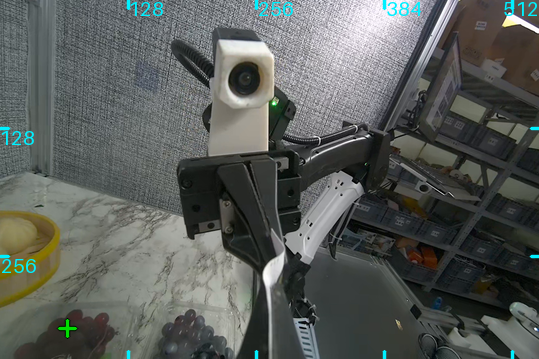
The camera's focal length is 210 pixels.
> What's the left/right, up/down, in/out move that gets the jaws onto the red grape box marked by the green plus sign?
25.6 cm left / 19.6 cm down / 9.4 cm forward
